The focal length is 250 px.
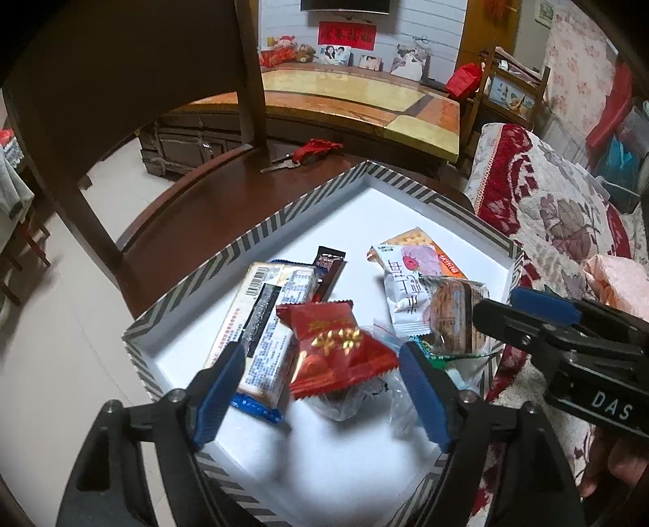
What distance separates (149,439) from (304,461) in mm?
111

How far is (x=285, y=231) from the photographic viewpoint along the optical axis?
240mm

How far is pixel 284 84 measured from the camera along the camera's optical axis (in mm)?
690

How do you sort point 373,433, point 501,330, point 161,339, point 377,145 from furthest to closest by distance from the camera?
point 377,145, point 161,339, point 373,433, point 501,330

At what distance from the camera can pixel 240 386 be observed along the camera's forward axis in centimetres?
13.8

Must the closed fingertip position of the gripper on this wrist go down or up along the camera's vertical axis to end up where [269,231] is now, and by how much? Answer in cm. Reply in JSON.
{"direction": "up", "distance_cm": 7.9}

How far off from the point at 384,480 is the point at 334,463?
0.038 m

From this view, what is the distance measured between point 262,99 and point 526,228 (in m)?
0.511

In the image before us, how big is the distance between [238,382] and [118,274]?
241mm

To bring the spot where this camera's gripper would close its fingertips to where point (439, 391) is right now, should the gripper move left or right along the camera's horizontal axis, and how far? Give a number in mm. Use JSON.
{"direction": "right", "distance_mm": 42}

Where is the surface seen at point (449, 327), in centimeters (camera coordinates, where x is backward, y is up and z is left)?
(-14.6, -3.2, -8.4)

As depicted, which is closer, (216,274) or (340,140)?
(216,274)

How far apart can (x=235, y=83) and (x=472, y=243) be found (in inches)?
15.93

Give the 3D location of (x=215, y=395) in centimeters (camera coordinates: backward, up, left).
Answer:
(-7.7, -4.2, 3.8)

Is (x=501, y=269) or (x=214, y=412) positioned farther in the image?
(x=501, y=269)

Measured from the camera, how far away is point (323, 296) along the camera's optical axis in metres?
0.206

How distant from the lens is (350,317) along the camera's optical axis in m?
0.136

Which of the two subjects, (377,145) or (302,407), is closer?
(302,407)

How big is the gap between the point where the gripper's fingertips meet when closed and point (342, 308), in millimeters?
25

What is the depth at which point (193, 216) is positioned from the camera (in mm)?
278

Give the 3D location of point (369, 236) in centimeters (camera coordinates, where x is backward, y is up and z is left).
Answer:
(-25.6, 4.5, -5.1)

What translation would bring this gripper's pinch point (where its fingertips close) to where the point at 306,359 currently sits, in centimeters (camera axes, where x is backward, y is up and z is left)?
(2.5, -0.1, 0.6)

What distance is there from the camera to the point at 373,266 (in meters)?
0.233

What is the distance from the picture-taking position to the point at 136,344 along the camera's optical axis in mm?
152

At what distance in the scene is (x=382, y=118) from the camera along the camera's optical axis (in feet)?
1.540

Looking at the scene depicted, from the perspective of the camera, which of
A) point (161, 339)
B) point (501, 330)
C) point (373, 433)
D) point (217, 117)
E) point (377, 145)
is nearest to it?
point (501, 330)

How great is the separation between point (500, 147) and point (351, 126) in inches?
13.19
